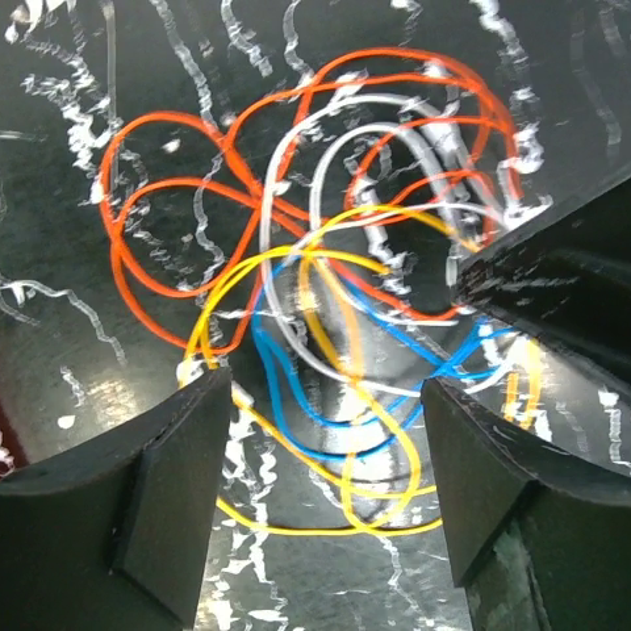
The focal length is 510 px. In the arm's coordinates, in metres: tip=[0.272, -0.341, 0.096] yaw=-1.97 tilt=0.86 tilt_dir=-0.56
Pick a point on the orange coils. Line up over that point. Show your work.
Orange coils: pixel (375, 55)
Going straight down, the gripper lands at: (298, 359)
Gap right in the image ≈ 0.034 m
Gap up in the image ≈ 0.138 m
Image right, in the arm's axes = (cos(yaw), sin(yaw)) = (cos(-1.97), sin(-1.97)) = (-0.389, -0.921)
Image up, in the arm's axes = (-sin(yaw), cos(yaw)) = (0.921, -0.389)
Move = gap right × image right + gap up × image up = 0.034 × (-0.389, -0.921) + 0.138 × (0.921, -0.389) = (0.114, -0.085) m
Goal = tip + move = (0.272, -0.341) + (0.114, -0.085) = (0.386, -0.426) m
Distance to move = √(0.114² + (-0.085)²) = 0.142 m
Lined up to begin with (within 0.02 m)? 0.142 ≥ 0.02, so no
